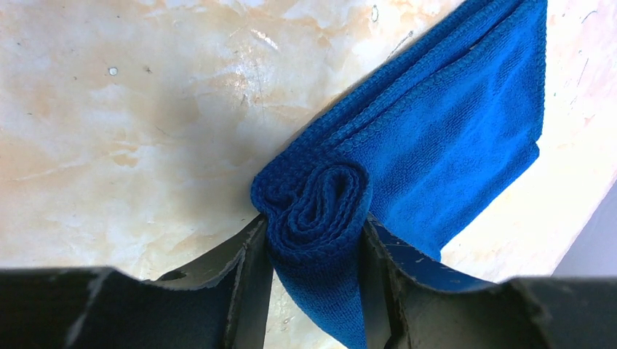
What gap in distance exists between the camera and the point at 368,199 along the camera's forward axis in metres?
0.137

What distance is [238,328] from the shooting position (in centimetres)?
7.4

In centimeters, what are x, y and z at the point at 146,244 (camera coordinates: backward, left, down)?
(-12.5, 6.7, 2.8)

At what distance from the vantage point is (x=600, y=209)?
56.3 cm

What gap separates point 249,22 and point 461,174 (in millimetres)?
166

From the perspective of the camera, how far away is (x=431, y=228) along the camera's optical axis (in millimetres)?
220

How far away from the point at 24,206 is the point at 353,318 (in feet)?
0.430

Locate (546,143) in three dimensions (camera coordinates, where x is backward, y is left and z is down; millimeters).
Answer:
(-295, -221, -29)

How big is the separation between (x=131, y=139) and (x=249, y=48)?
52 mm

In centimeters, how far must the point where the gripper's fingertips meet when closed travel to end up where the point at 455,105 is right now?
9.9

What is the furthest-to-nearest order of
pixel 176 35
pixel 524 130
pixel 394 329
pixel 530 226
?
1. pixel 530 226
2. pixel 524 130
3. pixel 176 35
4. pixel 394 329

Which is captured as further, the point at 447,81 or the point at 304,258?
the point at 447,81

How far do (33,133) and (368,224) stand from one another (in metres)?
0.111

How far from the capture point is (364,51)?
0.461 ft

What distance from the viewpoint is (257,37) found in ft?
0.372

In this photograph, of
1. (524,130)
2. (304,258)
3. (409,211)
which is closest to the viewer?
(304,258)

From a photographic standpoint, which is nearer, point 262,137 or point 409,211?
point 262,137

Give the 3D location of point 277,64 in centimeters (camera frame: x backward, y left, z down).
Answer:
(-12.1, 1.4, -4.3)

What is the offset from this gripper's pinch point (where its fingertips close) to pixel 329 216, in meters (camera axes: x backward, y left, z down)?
(0.019, -0.006, -0.002)

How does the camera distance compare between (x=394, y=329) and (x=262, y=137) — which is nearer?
(x=394, y=329)

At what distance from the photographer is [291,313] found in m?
0.197

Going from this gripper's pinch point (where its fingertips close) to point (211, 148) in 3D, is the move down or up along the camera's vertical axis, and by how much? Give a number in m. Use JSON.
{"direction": "up", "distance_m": 0.029}

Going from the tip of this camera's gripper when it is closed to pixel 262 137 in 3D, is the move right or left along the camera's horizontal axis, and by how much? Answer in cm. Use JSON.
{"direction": "left", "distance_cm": 2.2}

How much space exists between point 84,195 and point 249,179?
0.059 meters

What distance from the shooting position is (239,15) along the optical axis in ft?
0.350

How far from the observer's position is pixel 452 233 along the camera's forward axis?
0.232m

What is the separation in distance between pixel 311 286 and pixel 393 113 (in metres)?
0.088
